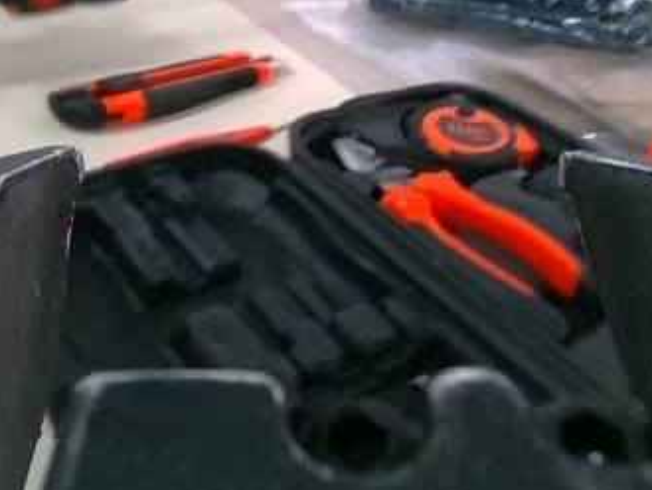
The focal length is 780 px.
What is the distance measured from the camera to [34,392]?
81 mm

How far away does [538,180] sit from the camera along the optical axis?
0.418 metres

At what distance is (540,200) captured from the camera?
15.71 inches

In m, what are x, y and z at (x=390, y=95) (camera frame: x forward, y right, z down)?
(0.456, 0.037, -0.088)

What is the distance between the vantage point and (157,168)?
1.247 feet

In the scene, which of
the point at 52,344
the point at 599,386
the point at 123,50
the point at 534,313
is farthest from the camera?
the point at 123,50

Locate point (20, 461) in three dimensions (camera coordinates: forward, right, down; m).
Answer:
(0.075, -0.029, 0.020)

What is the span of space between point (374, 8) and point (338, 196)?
28.4cm

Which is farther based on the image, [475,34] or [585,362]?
[475,34]

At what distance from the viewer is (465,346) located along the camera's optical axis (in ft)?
1.032

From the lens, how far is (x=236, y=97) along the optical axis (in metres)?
0.501

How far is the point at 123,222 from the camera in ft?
1.158

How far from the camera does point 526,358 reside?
0.307 metres

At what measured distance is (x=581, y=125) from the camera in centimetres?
49.2

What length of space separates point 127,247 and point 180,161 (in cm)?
6.4

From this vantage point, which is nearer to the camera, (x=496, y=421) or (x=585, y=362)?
(x=496, y=421)

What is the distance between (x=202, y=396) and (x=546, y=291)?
308 mm

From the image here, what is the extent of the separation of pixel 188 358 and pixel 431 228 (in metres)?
0.130

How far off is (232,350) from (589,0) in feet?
1.275

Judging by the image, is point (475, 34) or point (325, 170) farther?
point (475, 34)

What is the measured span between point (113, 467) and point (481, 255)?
320 mm

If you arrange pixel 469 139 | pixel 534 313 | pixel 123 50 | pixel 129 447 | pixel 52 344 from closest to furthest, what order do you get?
1. pixel 129 447
2. pixel 52 344
3. pixel 534 313
4. pixel 469 139
5. pixel 123 50

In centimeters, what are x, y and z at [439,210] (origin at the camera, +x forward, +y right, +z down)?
(37.9, 5.4, -1.8)
